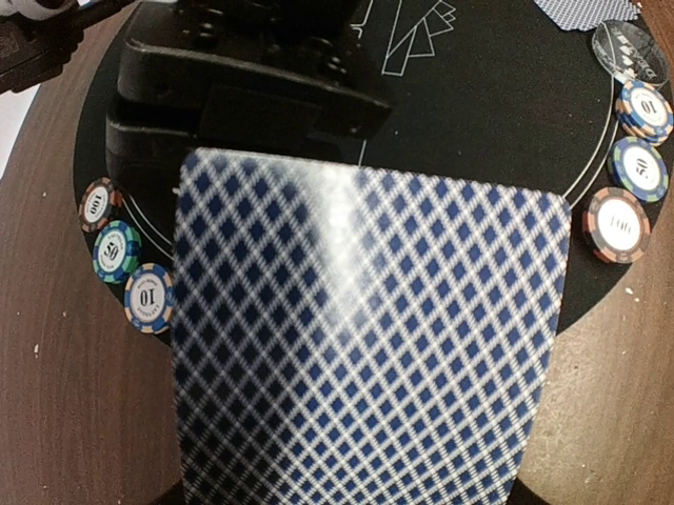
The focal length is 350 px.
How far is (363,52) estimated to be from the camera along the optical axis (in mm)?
96

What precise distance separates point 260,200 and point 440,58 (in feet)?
0.617

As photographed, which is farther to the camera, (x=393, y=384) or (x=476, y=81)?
(x=476, y=81)

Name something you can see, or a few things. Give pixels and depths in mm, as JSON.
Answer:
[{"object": "playing card", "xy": [369, 337], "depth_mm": 54}]

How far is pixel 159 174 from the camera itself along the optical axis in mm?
78

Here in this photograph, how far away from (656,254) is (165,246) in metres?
0.284

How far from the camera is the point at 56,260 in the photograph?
0.723ft

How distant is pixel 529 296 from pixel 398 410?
0.096 feet

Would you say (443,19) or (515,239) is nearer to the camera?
(515,239)

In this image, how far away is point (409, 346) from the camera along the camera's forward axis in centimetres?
5.4

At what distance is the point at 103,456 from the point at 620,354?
1.068 feet

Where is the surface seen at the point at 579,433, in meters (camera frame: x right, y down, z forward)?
(0.117, 0.085, 0.137)

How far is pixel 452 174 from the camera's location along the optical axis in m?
0.170

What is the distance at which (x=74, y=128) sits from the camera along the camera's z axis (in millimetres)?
246

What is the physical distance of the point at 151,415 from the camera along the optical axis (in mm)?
181

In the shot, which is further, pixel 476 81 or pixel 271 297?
pixel 476 81

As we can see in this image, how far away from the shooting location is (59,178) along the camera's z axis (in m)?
0.237

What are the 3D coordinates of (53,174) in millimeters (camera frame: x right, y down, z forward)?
(-268, -82, 241)
